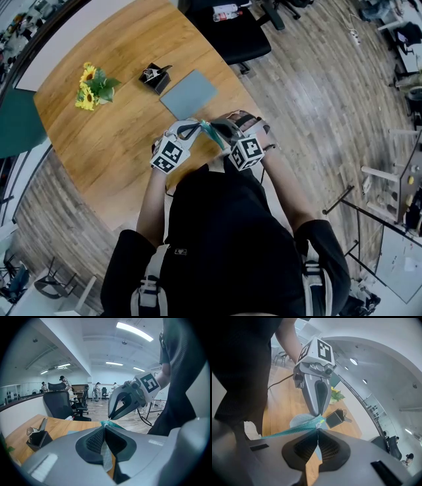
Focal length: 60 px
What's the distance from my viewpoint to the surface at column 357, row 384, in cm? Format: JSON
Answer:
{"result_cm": 423.3}
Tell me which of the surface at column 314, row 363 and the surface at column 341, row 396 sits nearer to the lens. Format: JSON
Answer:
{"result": "surface at column 314, row 363"}
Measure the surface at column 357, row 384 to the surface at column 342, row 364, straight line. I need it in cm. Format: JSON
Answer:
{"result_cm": 225.0}
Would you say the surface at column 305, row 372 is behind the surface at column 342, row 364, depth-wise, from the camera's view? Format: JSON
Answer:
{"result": false}
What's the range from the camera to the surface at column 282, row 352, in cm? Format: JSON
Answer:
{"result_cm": 181.6}
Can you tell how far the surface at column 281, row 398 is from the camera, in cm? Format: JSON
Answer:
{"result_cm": 33.4}
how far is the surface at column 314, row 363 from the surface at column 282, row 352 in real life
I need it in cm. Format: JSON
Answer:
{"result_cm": 312.4}
